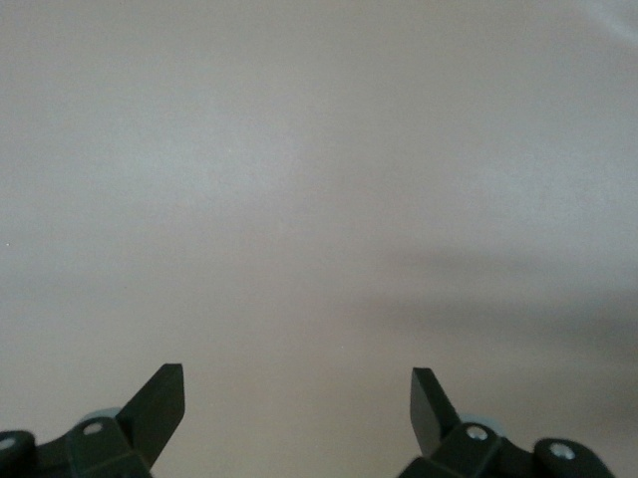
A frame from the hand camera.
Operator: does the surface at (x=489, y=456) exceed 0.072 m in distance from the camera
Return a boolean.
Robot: True
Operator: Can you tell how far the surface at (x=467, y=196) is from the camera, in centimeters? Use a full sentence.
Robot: The distance between the lens and the surface at (x=467, y=196) is 58.1 cm.
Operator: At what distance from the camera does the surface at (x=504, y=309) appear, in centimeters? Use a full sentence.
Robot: The range from the camera to the surface at (x=504, y=309) is 59.4 cm.
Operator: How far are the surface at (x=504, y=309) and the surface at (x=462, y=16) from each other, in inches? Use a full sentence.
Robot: The surface at (x=462, y=16) lies at a distance from the surface at (x=504, y=309) of about 17.4 in.
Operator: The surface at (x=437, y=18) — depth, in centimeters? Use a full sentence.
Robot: The distance from the camera to the surface at (x=437, y=18) is 56.1 cm.
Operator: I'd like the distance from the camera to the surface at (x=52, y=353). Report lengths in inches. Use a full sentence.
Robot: From the lens, the surface at (x=52, y=353) is about 24.4 in away.
